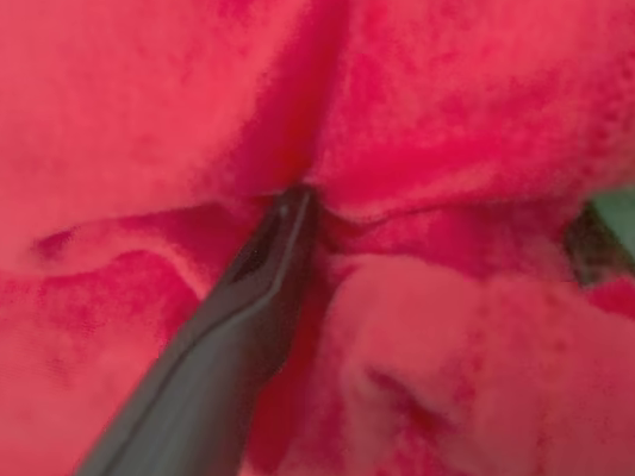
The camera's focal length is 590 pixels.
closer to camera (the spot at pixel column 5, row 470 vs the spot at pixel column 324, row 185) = the spot at pixel column 324, row 185
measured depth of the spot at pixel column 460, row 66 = 7.1cm
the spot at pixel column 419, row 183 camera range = 8.4cm
